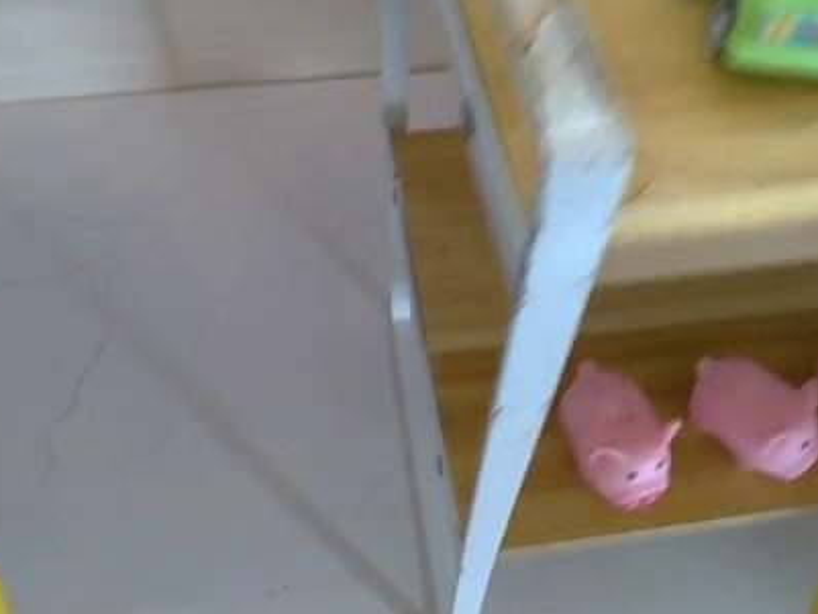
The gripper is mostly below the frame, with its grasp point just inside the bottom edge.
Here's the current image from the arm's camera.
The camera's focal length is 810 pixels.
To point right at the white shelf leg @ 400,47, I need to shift 0.1 centimetres to the left and 2.5 centimetres up.
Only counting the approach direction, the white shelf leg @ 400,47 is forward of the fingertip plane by 27.7 centimetres.
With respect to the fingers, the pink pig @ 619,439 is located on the right.
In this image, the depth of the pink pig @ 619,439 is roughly 26.3 centimetres.
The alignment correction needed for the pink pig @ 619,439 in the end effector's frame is 7.1 centimetres to the right and 8.1 centimetres down.
